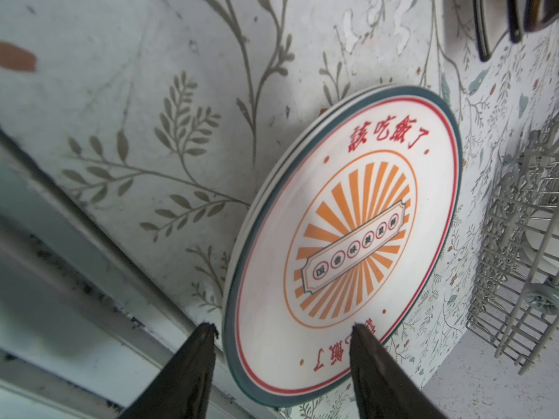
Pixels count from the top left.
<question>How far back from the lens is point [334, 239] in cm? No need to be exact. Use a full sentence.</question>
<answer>In camera coordinates, point [334, 239] has a depth of 13 cm.</answer>
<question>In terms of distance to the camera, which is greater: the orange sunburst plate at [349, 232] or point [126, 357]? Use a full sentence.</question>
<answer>Comparing point [126, 357] and the orange sunburst plate at [349, 232], the more distant object is the orange sunburst plate at [349, 232].</answer>
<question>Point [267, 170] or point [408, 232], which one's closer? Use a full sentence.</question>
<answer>Checking point [408, 232] against point [267, 170], the one with less depth is point [267, 170].</answer>
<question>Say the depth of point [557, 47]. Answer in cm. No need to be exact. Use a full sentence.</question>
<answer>Point [557, 47] sits 24 cm from the camera.</answer>
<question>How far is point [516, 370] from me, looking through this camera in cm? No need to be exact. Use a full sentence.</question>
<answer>Point [516, 370] lies at roughly 47 cm from the camera.</answer>
